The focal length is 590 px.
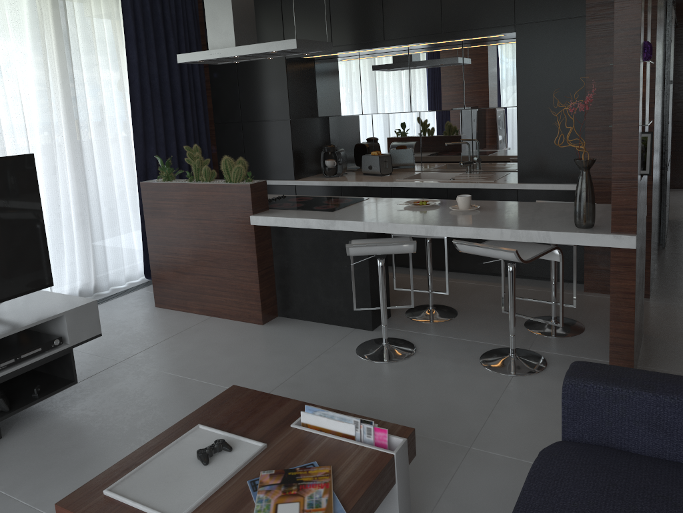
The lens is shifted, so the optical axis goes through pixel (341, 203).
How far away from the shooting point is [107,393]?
10.3 ft

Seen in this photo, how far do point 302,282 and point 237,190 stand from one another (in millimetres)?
755

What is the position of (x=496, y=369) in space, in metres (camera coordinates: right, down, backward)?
(0.82, 0.87, -3.11)

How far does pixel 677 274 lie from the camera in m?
4.49

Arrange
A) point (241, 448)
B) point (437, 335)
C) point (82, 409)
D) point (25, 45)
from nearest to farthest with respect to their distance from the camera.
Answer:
1. point (241, 448)
2. point (82, 409)
3. point (437, 335)
4. point (25, 45)

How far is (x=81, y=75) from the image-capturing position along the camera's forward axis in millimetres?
4697

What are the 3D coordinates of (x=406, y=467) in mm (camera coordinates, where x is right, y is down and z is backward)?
(214, 866, -1935)

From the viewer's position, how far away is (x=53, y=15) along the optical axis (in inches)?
178

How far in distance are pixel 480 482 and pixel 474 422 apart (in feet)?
1.39

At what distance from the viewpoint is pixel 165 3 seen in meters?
5.36

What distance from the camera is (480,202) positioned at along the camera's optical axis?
3.79 metres

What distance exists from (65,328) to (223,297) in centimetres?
128

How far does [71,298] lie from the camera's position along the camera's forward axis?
315 centimetres

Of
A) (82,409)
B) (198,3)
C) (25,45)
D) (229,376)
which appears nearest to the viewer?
(82,409)

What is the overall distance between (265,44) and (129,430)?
2.41 meters

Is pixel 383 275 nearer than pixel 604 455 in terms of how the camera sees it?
No

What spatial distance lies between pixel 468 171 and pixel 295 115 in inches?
65.3

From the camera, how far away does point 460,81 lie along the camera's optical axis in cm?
504

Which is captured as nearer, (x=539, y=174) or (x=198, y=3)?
(x=539, y=174)

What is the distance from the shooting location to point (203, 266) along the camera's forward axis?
4.17 metres

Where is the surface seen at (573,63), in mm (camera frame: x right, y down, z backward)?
(1626, -983, -4122)

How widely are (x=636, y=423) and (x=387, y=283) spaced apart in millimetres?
2173
